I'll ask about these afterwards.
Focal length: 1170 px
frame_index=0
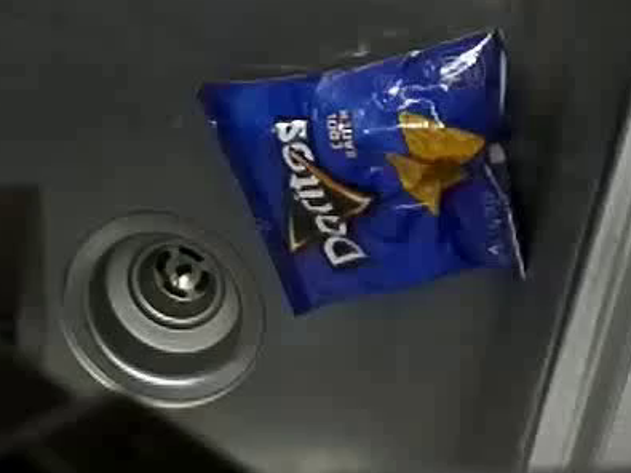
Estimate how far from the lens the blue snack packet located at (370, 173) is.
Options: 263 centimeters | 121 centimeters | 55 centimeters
55 centimeters
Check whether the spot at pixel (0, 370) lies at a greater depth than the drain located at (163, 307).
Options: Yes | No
No
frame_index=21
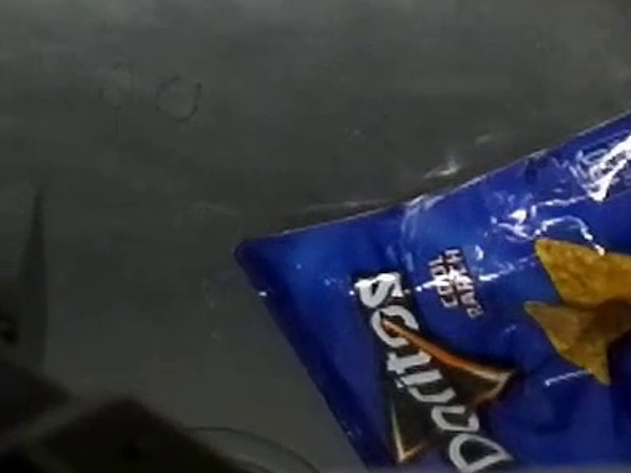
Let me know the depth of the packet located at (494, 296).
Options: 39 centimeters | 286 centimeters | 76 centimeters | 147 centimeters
39 centimeters
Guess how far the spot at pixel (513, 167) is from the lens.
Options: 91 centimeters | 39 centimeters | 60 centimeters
39 centimeters
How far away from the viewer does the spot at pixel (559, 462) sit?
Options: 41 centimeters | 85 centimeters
41 centimeters
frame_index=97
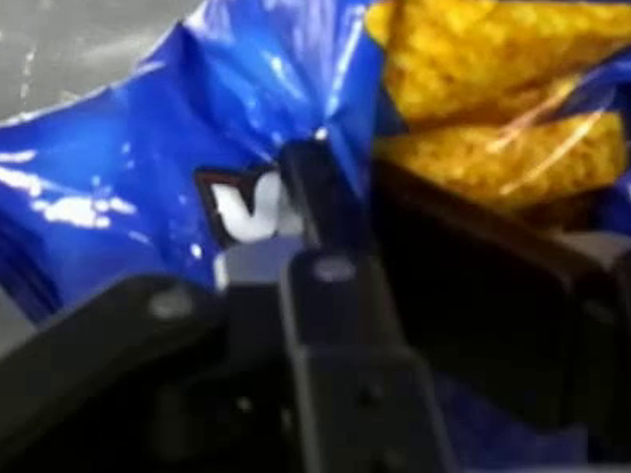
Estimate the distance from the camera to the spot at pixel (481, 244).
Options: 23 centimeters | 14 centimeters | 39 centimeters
14 centimeters
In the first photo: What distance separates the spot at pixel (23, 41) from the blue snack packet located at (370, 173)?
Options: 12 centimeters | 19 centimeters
19 centimeters
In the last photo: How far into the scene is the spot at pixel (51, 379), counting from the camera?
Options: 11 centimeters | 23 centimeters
11 centimeters
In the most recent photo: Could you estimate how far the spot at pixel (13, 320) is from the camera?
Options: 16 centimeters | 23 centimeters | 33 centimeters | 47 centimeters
23 centimeters
